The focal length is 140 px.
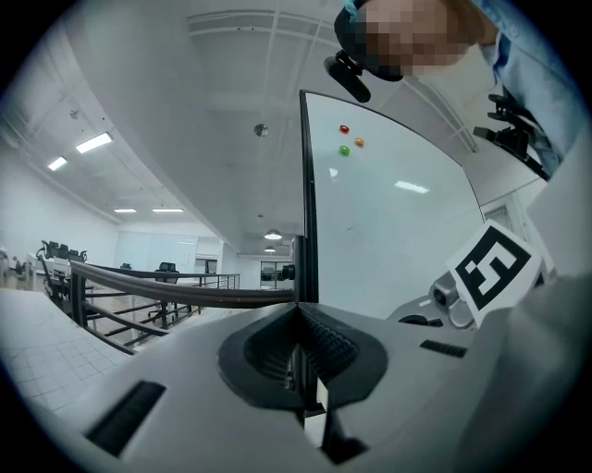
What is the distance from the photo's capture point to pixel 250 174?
9.149 ft

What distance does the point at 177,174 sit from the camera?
148.2 cm

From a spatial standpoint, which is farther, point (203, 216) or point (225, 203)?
point (225, 203)

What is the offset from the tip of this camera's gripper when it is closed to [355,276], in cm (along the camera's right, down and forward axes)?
(9.6, 1.6, 11.9)

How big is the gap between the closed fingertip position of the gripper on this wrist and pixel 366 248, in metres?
0.187

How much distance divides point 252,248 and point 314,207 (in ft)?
14.684

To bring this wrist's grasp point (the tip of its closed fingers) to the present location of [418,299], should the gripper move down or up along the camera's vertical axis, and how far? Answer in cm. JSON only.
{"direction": "down", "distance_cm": 2.1}

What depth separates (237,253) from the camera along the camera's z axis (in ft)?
15.014

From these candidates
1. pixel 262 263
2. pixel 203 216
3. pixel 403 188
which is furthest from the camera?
pixel 262 263

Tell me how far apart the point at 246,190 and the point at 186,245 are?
9.206 ft

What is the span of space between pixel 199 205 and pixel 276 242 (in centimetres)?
274.8

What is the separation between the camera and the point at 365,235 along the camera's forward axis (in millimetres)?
252

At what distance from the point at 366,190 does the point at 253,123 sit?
7.933 feet

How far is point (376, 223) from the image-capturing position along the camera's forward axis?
0.866 ft

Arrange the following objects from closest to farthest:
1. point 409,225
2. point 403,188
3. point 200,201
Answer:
point 409,225, point 403,188, point 200,201

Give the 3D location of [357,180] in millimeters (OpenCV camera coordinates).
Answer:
(137, -127, 285)

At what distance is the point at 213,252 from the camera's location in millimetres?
4096

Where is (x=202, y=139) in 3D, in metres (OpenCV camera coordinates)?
(-1.446, -1.503, 1.648)

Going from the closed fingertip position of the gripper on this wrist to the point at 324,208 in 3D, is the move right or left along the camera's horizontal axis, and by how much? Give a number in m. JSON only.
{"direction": "right", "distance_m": 0.044}

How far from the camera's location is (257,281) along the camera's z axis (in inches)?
177.95

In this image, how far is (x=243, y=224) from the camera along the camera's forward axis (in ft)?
13.223

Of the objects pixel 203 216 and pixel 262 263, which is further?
pixel 262 263

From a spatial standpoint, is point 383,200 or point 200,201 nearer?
point 383,200

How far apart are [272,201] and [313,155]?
357.6 centimetres

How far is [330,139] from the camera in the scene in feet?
1.012

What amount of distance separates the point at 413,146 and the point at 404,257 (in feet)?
1.608

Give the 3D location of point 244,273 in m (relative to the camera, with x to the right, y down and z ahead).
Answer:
(-1.753, 1.253, 4.512)
